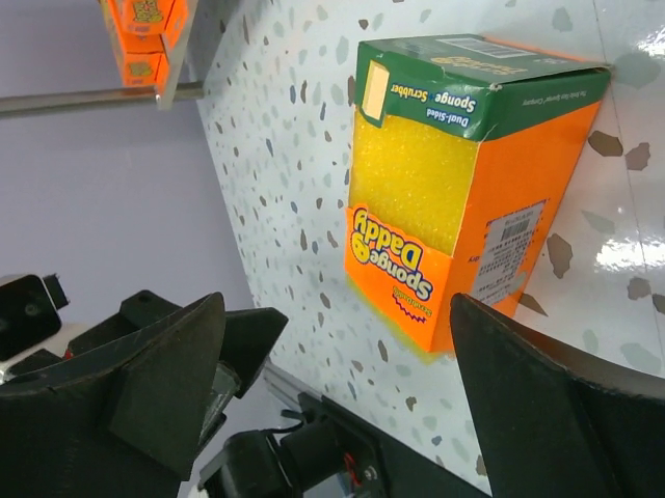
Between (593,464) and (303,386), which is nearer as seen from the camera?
(593,464)

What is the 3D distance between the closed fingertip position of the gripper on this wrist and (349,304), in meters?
0.23

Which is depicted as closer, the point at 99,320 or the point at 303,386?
the point at 303,386

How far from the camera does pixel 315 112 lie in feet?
1.10

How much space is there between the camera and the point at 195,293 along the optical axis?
2.263 feet

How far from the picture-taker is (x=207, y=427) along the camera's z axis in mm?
187

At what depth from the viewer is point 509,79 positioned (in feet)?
0.40

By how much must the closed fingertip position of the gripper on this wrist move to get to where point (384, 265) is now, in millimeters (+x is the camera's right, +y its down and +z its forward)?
(21, -13, 37)

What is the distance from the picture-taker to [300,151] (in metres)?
0.38

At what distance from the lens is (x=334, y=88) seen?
0.30 metres

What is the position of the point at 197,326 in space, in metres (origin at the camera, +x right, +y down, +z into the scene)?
(-0.042, 0.021, 0.120)

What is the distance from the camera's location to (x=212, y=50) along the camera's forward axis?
514 mm

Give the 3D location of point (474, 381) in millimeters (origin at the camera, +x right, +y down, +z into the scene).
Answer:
(41, 38, 124)

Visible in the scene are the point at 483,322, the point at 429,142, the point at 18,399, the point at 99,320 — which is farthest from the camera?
the point at 99,320

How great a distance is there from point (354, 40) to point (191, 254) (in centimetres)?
51.4

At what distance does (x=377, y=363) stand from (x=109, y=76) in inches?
23.94

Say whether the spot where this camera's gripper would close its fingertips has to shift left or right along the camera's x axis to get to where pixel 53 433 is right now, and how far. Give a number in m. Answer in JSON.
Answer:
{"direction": "left", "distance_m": 0.042}

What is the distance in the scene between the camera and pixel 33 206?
0.58m

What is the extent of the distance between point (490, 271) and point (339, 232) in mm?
200

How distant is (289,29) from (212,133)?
0.32 m

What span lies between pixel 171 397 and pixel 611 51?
182 mm

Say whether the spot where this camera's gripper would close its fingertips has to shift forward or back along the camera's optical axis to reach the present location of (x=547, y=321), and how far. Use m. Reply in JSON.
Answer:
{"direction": "forward", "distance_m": 0.050}

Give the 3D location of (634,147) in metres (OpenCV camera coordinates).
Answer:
(0.107, -0.039, 0.147)

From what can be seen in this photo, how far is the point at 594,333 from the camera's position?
18.0cm

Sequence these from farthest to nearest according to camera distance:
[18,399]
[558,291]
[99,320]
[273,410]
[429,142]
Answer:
1. [273,410]
2. [99,320]
3. [558,291]
4. [429,142]
5. [18,399]

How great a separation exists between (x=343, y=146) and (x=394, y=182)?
158 millimetres
